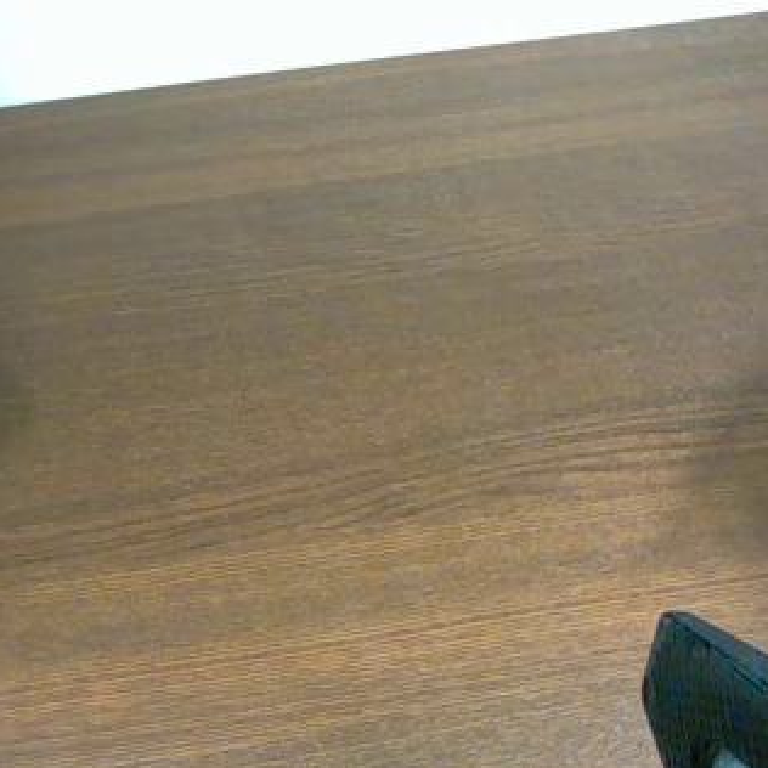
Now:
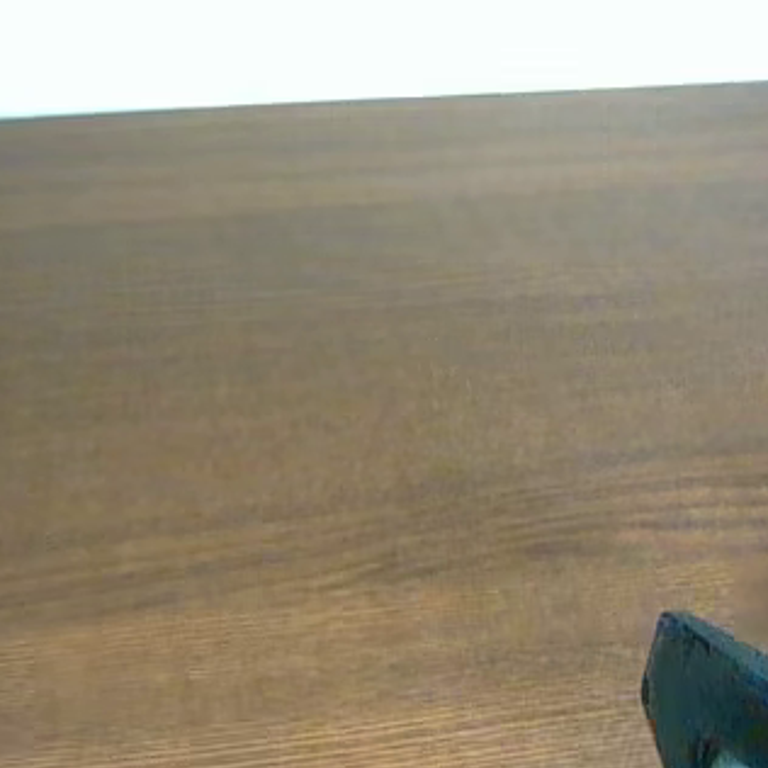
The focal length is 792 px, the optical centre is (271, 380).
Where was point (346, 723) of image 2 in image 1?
[350, 626]
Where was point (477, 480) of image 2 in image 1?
[453, 435]
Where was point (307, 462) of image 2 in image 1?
[319, 426]
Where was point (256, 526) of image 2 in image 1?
[280, 480]
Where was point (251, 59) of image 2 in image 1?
[259, 34]
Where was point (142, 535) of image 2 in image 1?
[194, 491]
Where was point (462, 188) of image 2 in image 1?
[453, 155]
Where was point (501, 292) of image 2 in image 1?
[482, 262]
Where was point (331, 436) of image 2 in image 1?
[338, 402]
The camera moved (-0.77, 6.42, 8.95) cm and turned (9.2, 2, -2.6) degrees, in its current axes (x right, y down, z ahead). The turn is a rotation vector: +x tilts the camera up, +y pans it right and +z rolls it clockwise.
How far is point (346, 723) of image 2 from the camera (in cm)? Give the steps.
In image 1: (350, 626)
Lens distortion: small
With the camera's turn undone = (350, 626) rotated by (-9.2, -2, 2.6) degrees = (311, 776)
Shift in y = 776 - 723 = 53 px
Pixels from centre = 776 - 380 = 396 px
Depth = (focal length · move down - pixels from centre · move ahead) / shift = (792 · 6.42 - 396 · 8.95) / 53 = (5084.64 - 3544.2) / 53 = 1540.44 / 53 = 29.1 cm
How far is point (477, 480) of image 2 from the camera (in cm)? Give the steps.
In image 1: (453, 435)
Lens distortion: small
With the camera's turn undone = (453, 435) rotated by (-9.2, -2, 2.6) degrees = (423, 572)
Shift in y = 572 - 480 = 92 px
Pixels from centre = 572 - 380 = 192 px
Depth = (focal length · move down - pixels from centre · move ahead) / shift = (792 · 6.42 - 192 · 8.95) / 92 = (5084.64 - 1718.4) / 92 = 3366.24 / 92 = 36.6 cm
